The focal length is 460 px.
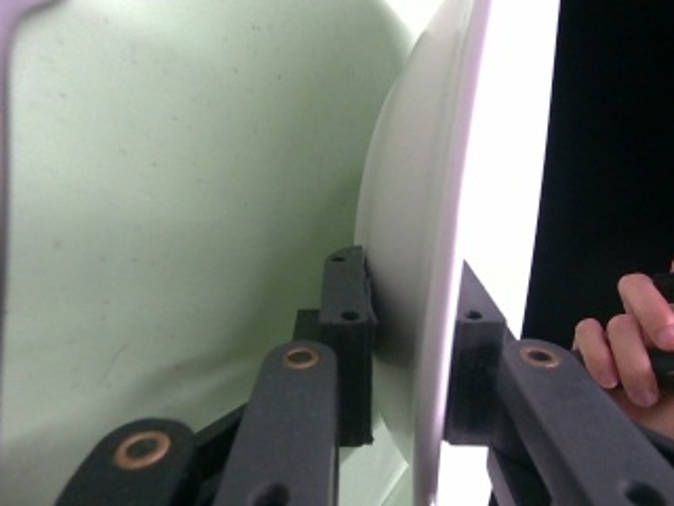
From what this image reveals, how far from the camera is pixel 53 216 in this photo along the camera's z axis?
7.2 cm

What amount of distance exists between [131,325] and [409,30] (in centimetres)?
18.2

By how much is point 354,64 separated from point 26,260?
5.04 inches

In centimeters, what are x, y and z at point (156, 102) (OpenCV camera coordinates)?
(-3.4, -2.9, 8.8)

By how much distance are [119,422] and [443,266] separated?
0.215 ft

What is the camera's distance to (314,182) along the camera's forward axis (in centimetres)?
14.3

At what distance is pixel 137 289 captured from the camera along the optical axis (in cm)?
8.7

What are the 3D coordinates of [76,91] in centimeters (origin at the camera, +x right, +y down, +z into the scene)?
(-4.2, -2.6, 7.4)

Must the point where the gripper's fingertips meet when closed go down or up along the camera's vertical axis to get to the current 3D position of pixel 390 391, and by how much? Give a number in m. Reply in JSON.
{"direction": "down", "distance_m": 0.020}

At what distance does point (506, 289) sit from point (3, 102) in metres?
0.194

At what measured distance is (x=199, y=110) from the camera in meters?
0.098

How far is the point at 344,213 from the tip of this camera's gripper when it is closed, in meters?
0.054

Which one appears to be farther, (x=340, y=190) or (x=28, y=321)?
(x=340, y=190)

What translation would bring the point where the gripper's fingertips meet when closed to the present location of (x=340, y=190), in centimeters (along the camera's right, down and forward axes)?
(-1.3, -2.9, 4.6)

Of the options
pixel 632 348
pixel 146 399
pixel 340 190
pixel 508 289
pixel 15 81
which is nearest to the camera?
pixel 15 81

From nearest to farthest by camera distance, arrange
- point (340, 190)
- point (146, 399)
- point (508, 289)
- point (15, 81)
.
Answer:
point (15, 81) < point (146, 399) < point (340, 190) < point (508, 289)

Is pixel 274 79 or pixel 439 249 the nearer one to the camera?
pixel 439 249

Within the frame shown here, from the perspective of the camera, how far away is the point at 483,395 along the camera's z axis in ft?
0.254

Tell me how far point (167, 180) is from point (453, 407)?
0.227 ft

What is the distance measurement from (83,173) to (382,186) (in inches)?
2.11

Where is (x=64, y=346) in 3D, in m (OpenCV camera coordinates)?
(-0.044, 0.015, 0.075)

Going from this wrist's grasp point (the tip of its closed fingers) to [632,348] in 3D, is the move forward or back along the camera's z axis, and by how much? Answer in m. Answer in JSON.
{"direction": "forward", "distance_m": 0.131}

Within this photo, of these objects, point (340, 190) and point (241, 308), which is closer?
point (241, 308)

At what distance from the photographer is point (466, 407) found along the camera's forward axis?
7.8cm

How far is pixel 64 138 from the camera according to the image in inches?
2.87

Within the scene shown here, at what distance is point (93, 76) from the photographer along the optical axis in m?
0.077

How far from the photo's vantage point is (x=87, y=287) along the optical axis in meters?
0.078
